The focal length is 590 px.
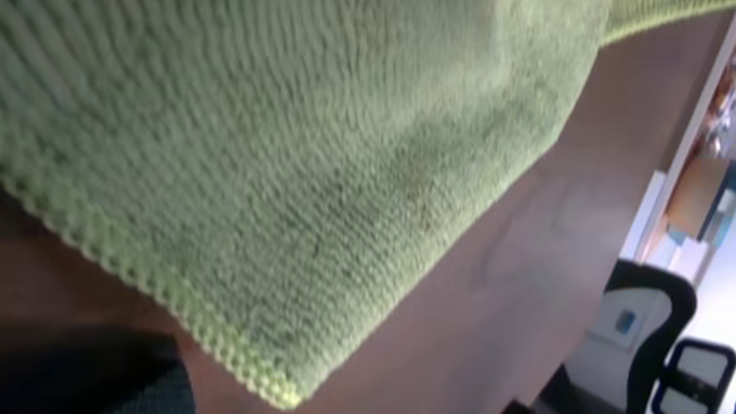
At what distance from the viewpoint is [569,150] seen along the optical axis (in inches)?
10.66

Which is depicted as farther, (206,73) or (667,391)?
(667,391)

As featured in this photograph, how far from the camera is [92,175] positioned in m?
0.076

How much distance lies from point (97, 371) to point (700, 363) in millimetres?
1705

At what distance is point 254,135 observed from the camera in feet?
0.312

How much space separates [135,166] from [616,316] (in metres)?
3.032

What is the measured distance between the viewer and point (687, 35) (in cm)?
45.9

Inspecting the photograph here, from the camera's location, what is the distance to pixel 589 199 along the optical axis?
38.0cm

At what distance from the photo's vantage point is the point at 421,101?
12.9 cm

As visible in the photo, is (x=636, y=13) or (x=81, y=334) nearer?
(x=81, y=334)

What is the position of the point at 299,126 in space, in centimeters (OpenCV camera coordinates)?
(-1.1, -1.4, 10.3)

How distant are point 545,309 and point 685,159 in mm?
719

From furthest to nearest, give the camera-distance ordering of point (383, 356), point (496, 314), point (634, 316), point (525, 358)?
point (634, 316) → point (525, 358) → point (496, 314) → point (383, 356)

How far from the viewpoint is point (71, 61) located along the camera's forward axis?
6.8cm

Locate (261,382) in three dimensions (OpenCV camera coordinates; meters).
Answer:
(-0.018, 0.030, 0.109)

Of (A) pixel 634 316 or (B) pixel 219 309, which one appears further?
(A) pixel 634 316

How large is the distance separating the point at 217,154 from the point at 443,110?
65mm

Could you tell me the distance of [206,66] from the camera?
82mm

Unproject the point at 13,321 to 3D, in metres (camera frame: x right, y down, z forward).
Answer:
(-0.041, 0.013, 0.077)

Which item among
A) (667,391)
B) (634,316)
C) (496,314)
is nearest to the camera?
(496,314)

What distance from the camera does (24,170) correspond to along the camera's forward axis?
6.9cm

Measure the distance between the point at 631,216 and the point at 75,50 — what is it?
0.704 m

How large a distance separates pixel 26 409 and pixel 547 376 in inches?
23.37
